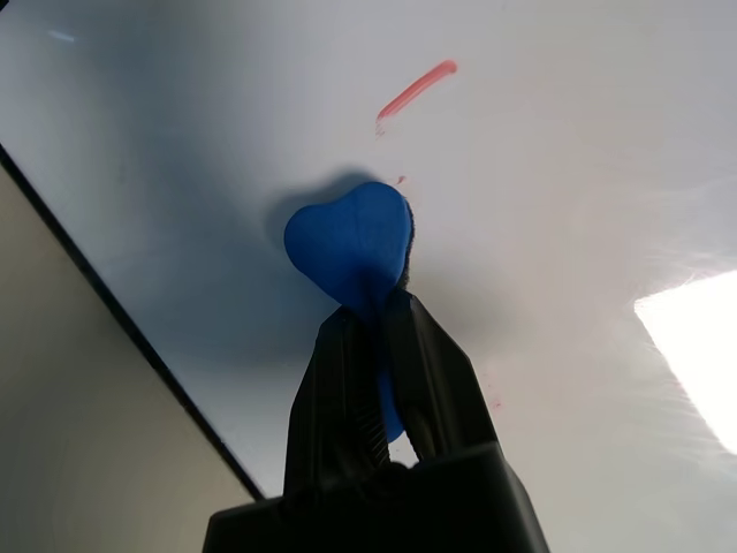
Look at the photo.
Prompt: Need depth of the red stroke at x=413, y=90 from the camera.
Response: approximately 13.2 centimetres

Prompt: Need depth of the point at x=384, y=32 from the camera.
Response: approximately 12.8 centimetres

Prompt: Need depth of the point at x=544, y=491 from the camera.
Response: approximately 16.5 centimetres

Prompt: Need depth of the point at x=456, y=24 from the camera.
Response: approximately 12.5 centimetres

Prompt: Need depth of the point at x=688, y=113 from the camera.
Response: approximately 12.3 centimetres

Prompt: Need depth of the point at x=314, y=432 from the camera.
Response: approximately 8.8 centimetres

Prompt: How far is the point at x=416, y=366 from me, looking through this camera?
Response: approximately 9.3 centimetres

